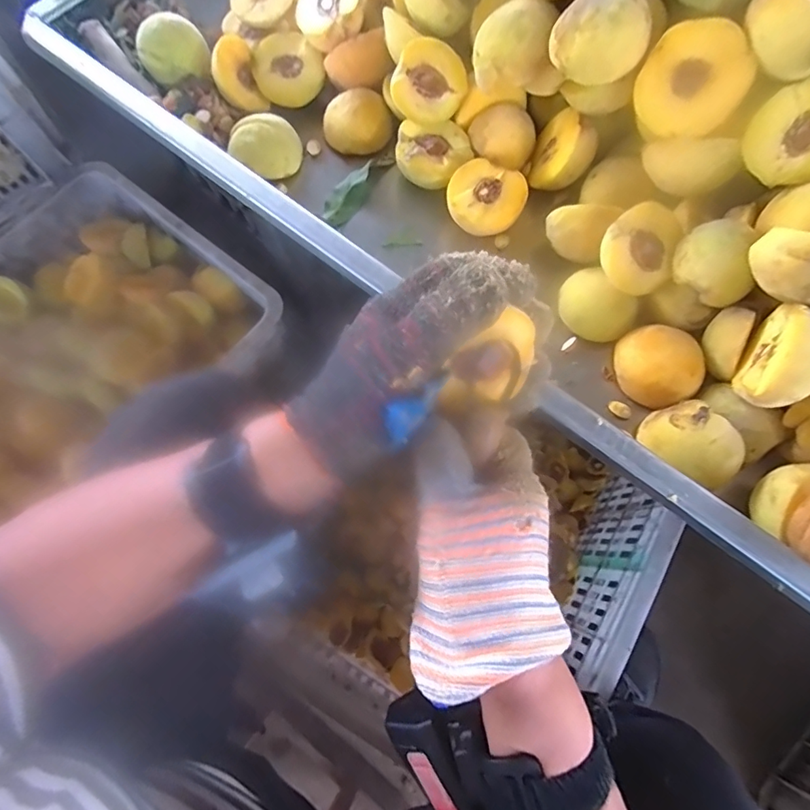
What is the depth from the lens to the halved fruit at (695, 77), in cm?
35.1
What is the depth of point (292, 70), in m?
0.456
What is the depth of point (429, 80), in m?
0.406
